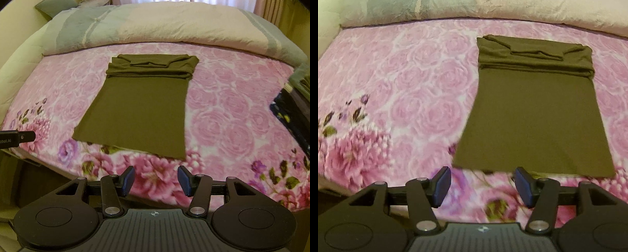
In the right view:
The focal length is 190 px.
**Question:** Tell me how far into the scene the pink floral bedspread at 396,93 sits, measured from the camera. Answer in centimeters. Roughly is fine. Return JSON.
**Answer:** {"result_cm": 57}

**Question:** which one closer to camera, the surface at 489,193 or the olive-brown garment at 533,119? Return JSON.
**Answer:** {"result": "surface at 489,193"}

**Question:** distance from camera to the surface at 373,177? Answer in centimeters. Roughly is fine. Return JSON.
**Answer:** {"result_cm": 44}

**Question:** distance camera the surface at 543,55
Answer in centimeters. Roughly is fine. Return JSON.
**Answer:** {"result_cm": 56}

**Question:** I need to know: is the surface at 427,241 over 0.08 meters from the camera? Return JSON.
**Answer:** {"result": false}

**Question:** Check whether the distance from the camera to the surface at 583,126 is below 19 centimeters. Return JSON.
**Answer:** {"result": false}

